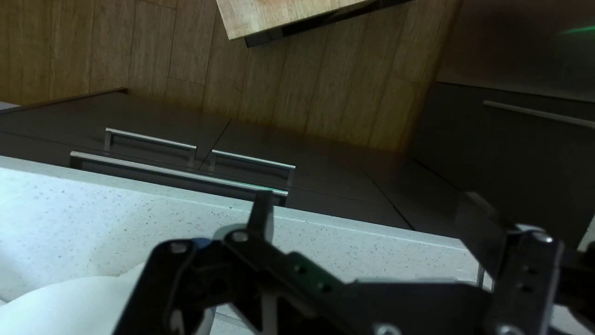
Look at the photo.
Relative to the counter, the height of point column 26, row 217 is 0 centimeters.
